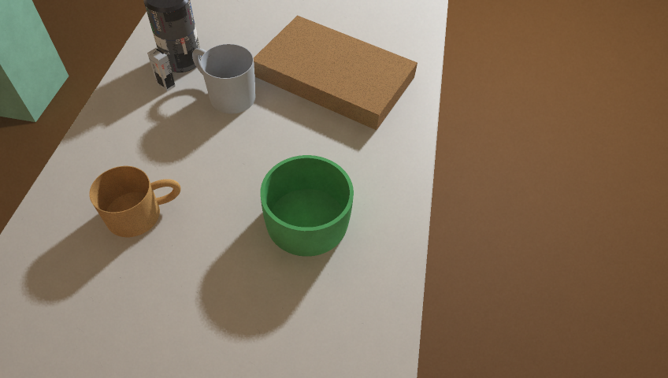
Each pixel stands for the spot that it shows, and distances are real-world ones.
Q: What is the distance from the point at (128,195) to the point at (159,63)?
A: approx. 21 cm
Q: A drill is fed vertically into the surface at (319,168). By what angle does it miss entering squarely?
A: approx. 89°
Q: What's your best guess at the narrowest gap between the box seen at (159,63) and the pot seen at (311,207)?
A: approx. 27 cm
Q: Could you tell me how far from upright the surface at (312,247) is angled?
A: approx. 3°
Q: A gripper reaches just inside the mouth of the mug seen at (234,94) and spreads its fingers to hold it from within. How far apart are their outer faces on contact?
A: approx. 7 cm
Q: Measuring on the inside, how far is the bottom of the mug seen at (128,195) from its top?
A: approx. 5 cm
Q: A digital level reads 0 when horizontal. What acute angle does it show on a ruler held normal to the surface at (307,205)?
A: approx. 90°
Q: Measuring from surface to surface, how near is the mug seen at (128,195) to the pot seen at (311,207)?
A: approx. 11 cm
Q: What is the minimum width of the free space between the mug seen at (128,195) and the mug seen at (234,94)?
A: approx. 17 cm
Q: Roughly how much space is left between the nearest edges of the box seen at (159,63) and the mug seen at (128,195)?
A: approx. 20 cm
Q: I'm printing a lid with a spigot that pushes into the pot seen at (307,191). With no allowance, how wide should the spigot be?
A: approx. 11 cm
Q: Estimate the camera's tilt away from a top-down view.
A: approx. 36°
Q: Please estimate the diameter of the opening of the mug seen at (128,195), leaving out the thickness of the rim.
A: approx. 7 cm
